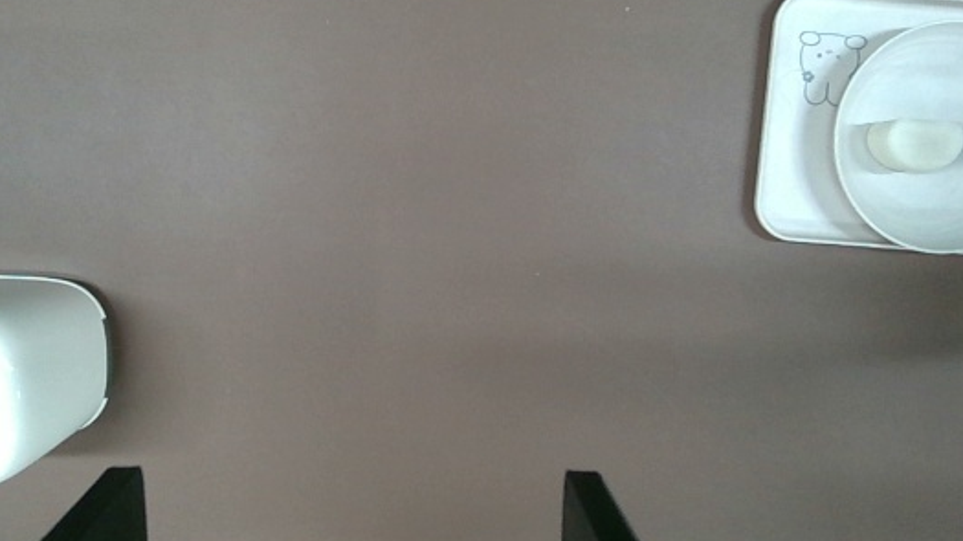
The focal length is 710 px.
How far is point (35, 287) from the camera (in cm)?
58.6
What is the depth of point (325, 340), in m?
0.63
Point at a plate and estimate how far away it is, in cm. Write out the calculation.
Position in the image: (919, 76)
Edges: (906, 32), (906, 246)
Span in pixels = 246 - 32 = 214 px
True span ≈ 18.7 cm
Depth = focal length * true span / span in pixels = 710 * 18.7 / 214 = 62.0 cm
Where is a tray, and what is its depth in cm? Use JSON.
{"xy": [826, 33], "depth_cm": 61.5}
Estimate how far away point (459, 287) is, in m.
0.63
